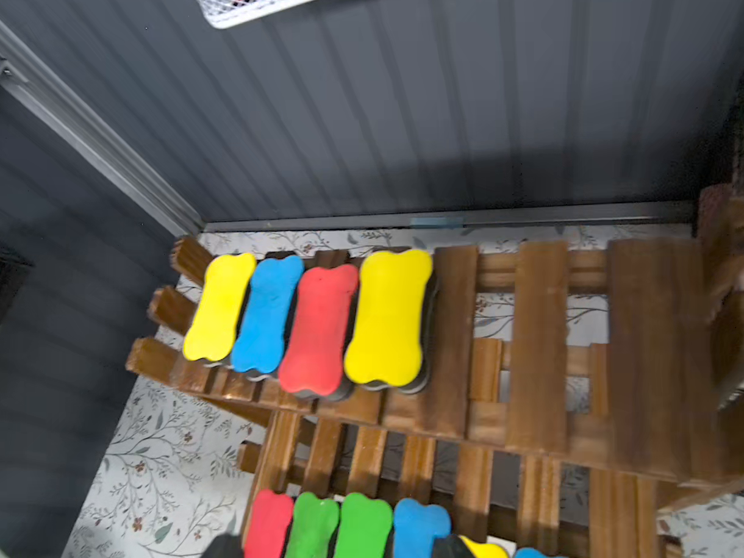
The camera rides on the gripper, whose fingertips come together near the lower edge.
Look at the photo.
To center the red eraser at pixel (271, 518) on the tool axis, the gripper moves 2 inches to the left and 7 inches down.
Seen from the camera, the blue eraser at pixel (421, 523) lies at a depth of 11 inches.
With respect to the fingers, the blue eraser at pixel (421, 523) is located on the right.
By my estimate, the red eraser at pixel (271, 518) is 13 inches from the camera.
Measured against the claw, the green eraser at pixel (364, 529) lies right.
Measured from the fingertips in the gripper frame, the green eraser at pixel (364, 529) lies 1 inch to the right, 7 inches down and 5 inches forward.
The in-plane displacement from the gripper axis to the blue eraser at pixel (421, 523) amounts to 2 inches to the right and 6 inches down.
